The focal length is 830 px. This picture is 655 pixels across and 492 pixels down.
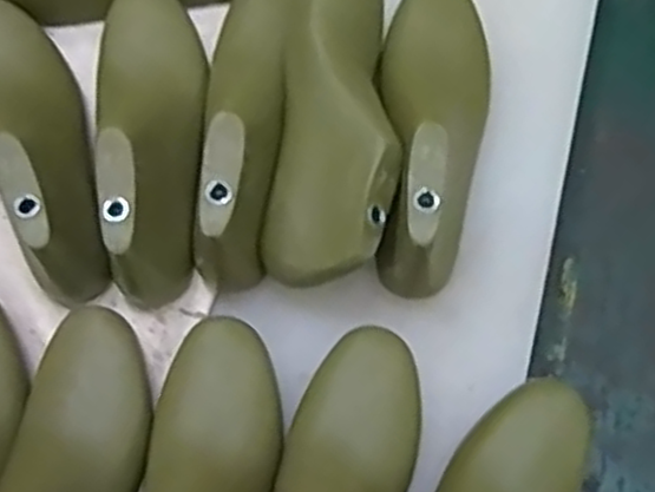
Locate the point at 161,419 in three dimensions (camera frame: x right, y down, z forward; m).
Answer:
(-0.105, 0.110, 0.514)

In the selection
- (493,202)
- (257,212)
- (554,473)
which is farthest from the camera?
(493,202)

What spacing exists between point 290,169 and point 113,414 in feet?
0.641

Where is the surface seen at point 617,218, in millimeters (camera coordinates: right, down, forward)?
(229, -20, 658)

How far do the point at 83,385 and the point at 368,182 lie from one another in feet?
0.721

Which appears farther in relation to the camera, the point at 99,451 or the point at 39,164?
the point at 39,164

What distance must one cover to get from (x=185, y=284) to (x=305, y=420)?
0.450 feet

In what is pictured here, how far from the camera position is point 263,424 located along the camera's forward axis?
0.521m

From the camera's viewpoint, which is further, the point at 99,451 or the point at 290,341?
the point at 290,341

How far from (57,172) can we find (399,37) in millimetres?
265

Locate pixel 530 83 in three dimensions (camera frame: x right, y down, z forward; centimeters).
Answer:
(15.6, -12.2, 65.4)

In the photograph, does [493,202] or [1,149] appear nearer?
[1,149]

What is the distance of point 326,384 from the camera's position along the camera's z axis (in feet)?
1.744

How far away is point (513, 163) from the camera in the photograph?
0.628 m

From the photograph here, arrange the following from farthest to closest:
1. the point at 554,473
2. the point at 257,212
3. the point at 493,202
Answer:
the point at 493,202, the point at 257,212, the point at 554,473

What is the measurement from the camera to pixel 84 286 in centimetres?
57.6

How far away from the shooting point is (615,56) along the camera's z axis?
72.0 centimetres

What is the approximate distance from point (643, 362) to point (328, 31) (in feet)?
1.081

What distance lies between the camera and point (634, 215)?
659mm

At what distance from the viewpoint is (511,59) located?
0.662 metres

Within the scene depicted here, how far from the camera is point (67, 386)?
51.6cm

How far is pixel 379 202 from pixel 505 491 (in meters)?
0.197

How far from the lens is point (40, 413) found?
505 millimetres
